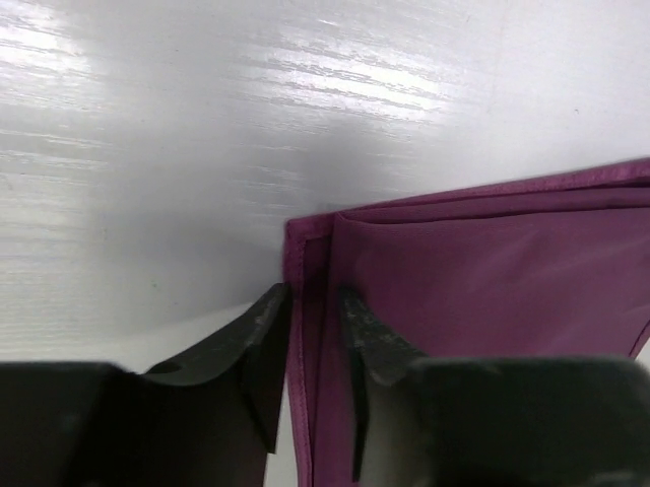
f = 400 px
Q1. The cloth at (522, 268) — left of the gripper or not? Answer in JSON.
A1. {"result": false}

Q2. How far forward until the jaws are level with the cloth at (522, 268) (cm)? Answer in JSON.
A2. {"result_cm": 3.1}

